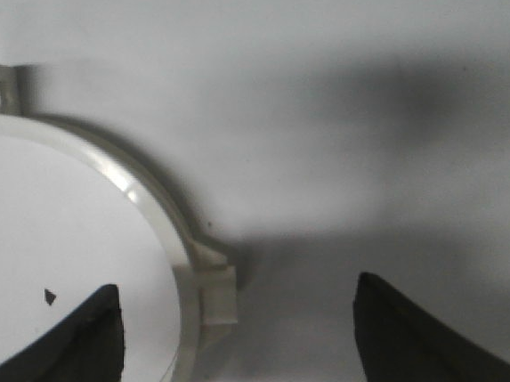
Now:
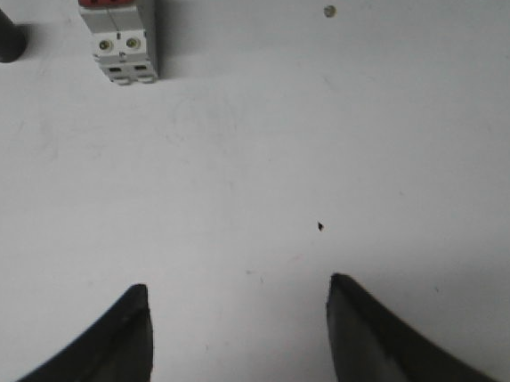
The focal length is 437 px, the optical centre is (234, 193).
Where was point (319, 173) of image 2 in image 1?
[39, 184]
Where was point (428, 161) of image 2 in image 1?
[262, 151]
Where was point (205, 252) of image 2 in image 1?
out of view
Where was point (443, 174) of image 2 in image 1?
[290, 176]
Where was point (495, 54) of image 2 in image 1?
out of view
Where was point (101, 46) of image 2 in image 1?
out of view
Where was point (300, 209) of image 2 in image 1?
[6, 260]
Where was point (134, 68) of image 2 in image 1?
out of view
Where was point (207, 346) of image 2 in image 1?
out of view
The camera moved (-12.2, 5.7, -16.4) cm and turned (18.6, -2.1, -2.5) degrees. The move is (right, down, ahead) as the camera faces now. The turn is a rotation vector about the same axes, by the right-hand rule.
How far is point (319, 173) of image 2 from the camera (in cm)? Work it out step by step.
Match in image 1: (39, 184)
Lens distortion: small
With the camera's turn undone = (39, 184) rotated by (-18.6, 2.1, 2.5) degrees = (47, 320)
Parallax in x = 47 − 319 = -272 px
Pixels from centre = 47 − 234 = -187 px
Depth = (focal length × move right − pixels from centre × move ahead) / parallax = (437 × (-12.2) − (-187) × (-16.4)) / (-272) = (-5331.4 − 3066.8) / (-272) = -8398.2 / (-272) = 30.9 cm
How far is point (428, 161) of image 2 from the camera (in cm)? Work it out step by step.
Match in image 1: (262, 151)
Lens distortion: small
With the camera's turn undone = (262, 151) rotated by (-18.6, 2.1, 2.5) degrees = (278, 297)
Parallax in x = 278 − 428 = -150 px
Pixels from centre = 278 − 234 = 44 px
Depth = (focal length × move right − pixels from centre × move ahead) / parallax = (437 × (-12.2) − 44 × (-16.4)) / (-150) = (-5331.4 − (-721.6)) / (-150) = -4609.8 / (-150) = 30.7 cm
